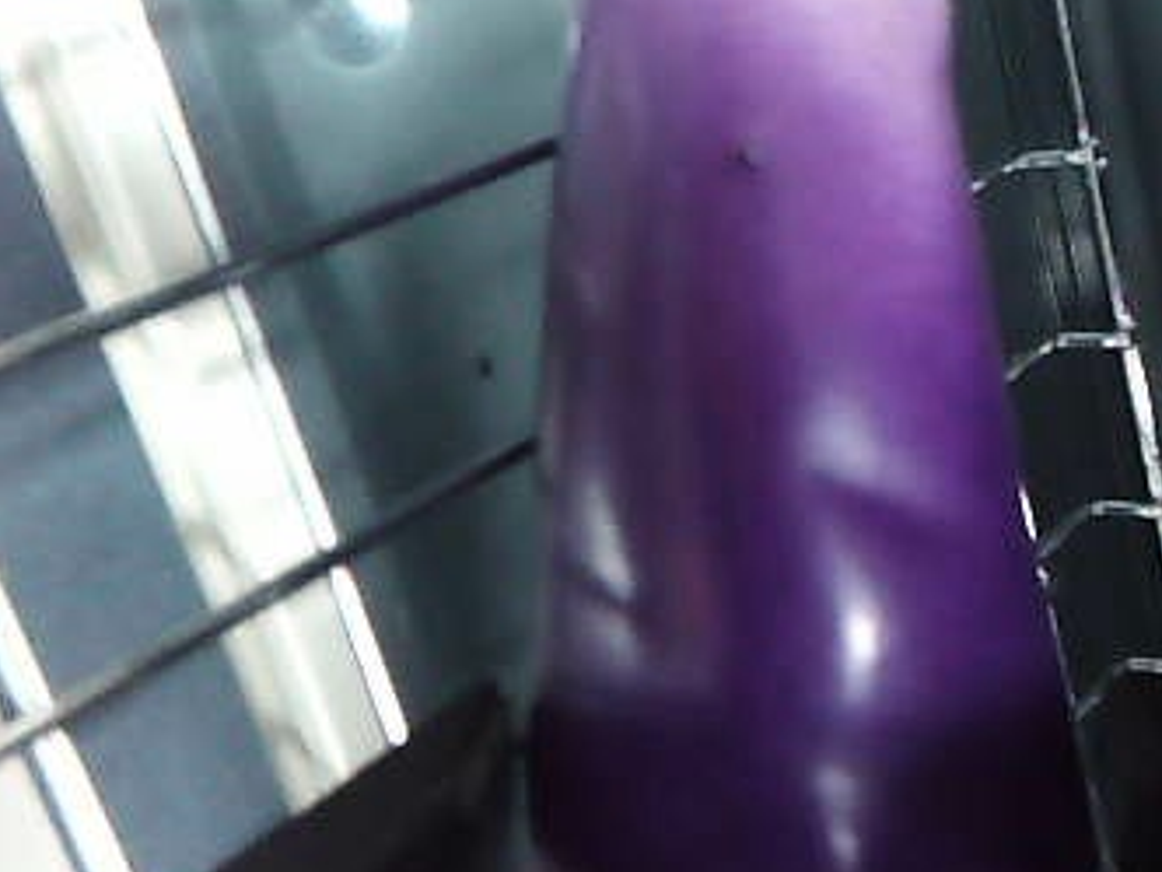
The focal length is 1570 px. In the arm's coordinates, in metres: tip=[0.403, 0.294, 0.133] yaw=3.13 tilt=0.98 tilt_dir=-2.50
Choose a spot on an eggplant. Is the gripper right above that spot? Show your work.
Eggplant: pixel (778, 397)
Where the gripper would land: (142, 684)
Gap right in the picture ≈ -0.022 m, ignoring height (the point only appears right of the landing spot because of the viewpoint)
Gap up in the picture ≈ 0.023 m
Picture right, in the arm's axes = (cos(yaw), sin(yaw)) = (cos(3.13), sin(3.13)) = (-1.000, 0.012)
Picture up, in the arm's axes = (-sin(yaw), cos(yaw)) = (-0.012, -1.000)
Move = gap right · picture right + gap up · picture up = -0.022 · (-1.000, 0.012) + 0.023 · (-0.012, -1.000) = (0.022, -0.023) m
Target = tip + move = (0.403, 0.294) + (0.022, -0.023) = (0.425, 0.271) m
Length of the move = √(0.022² + (-0.023)²) = 0.032 m
Lined up (within 0.02 m)? 0.032 ≥ 0.02, so no
